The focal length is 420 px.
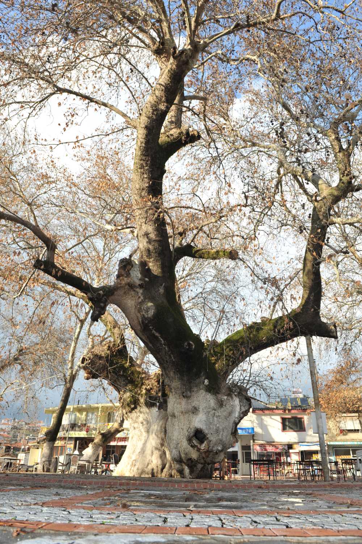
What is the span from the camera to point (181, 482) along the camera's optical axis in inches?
351

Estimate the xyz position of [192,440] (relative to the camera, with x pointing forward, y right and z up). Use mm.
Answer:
(10133, 273, -4035)

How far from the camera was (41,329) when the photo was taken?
62.2 ft

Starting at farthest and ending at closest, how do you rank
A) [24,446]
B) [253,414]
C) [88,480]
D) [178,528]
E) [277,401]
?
[24,446], [253,414], [277,401], [88,480], [178,528]

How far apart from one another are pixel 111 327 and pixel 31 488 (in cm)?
754

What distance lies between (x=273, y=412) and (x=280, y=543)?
36926 mm

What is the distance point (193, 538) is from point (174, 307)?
7988 millimetres

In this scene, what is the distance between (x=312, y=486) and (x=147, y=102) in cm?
973

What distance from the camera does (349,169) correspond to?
1042 centimetres

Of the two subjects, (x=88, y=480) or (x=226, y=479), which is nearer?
(x=88, y=480)

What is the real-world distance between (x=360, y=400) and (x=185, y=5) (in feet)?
91.1

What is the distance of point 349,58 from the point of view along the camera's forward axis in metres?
10.1

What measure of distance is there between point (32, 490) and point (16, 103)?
9219mm

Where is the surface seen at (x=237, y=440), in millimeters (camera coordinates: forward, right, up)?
(11242, 1504, -4468)

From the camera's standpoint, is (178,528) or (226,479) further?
(226,479)

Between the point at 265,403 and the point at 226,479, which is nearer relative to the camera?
the point at 265,403

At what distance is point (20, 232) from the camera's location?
1291 cm

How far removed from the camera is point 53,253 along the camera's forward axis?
9.81 metres

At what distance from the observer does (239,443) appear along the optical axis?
36156 mm

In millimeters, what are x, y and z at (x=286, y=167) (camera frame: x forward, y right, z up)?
(11078, 2760, 2746)

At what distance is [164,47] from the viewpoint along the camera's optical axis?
10.5 meters

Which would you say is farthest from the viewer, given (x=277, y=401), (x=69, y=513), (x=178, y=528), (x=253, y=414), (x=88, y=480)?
(x=253, y=414)

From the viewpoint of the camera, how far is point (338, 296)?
50.6ft
